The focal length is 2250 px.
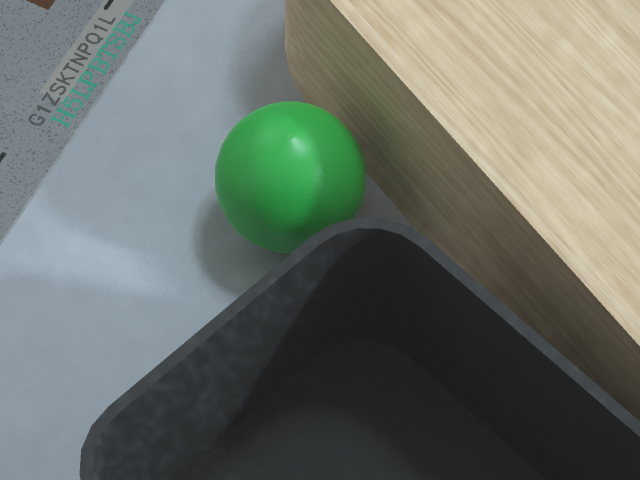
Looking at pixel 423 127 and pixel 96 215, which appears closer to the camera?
pixel 423 127

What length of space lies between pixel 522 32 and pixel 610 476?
0.718 ft

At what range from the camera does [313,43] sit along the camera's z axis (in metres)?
0.85

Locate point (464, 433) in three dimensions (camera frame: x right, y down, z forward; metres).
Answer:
(0.052, 0.070, 0.816)

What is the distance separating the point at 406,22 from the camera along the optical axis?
909mm

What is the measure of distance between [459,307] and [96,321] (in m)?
0.15

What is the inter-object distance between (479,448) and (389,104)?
0.423 feet

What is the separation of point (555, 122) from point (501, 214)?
111 mm

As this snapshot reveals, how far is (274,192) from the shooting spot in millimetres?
814

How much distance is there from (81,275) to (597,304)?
208 millimetres

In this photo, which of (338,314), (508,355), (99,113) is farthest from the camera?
(99,113)

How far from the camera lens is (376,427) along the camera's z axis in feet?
2.68

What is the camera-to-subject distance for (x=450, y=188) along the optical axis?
811 millimetres

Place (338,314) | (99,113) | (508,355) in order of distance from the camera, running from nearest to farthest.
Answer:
(508,355), (338,314), (99,113)

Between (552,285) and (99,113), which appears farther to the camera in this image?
(99,113)

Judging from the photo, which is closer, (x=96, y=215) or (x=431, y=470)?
(x=431, y=470)

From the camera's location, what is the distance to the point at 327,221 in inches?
32.39

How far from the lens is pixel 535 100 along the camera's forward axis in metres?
0.89

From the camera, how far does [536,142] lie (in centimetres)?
88.0

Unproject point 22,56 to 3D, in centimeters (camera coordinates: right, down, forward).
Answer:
(-25.9, -16.0, 195.3)

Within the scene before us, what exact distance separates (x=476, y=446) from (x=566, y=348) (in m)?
0.05

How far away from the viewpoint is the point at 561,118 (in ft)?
2.91

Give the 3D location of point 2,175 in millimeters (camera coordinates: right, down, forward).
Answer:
(-267, -54, 1891)
